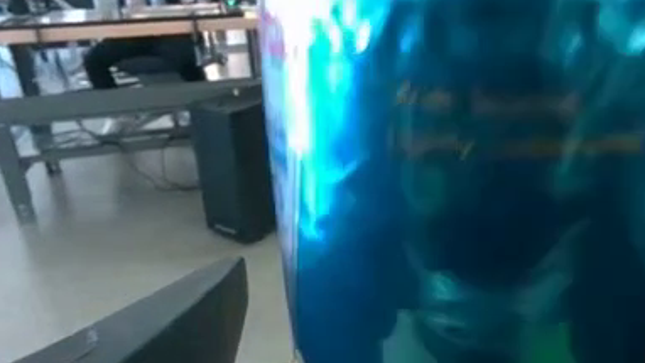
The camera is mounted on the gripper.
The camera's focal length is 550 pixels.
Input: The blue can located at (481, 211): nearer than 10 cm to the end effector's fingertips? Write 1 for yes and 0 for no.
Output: 1
